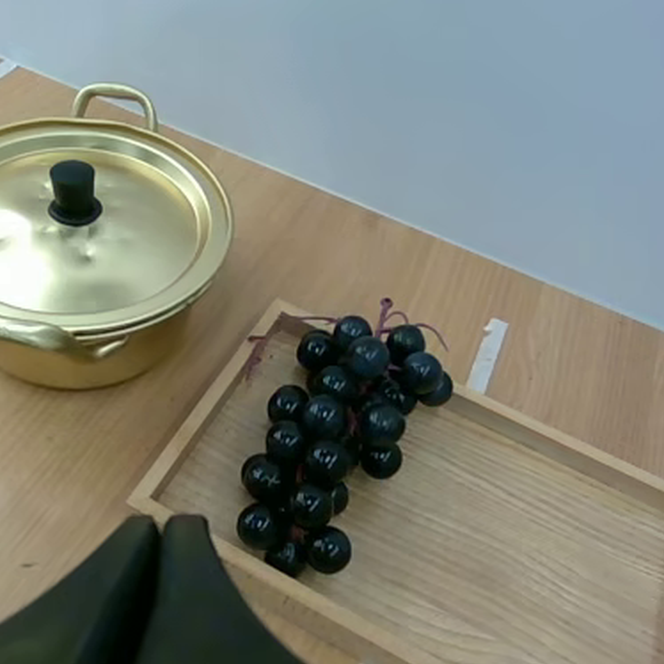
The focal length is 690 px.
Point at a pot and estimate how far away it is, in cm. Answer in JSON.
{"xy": [68, 265], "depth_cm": 34.3}
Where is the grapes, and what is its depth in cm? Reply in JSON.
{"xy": [338, 426], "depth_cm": 32.3}
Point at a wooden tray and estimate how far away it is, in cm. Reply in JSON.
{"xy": [540, 599], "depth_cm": 33.1}
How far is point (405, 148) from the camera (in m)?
0.48
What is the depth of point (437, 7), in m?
0.41
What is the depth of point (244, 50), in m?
0.48
